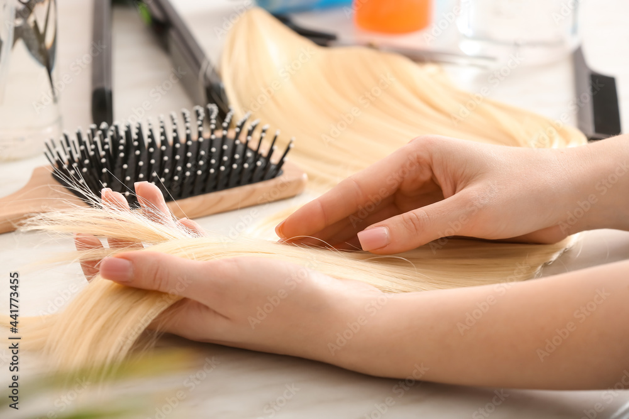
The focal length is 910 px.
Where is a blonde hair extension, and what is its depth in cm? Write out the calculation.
Pixel: (133, 307)
Edges: (23, 326), (563, 247)
Apparent span = √((563 − 23)² + (326 − 247)²) = 546 px
Real span ≈ 30.0 cm
Distance from the camera = focal length × real span / apparent span = 910 × 30.0 / 546 = 50.0 cm
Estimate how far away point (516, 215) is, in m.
0.518
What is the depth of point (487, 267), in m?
0.532
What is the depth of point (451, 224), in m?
0.507
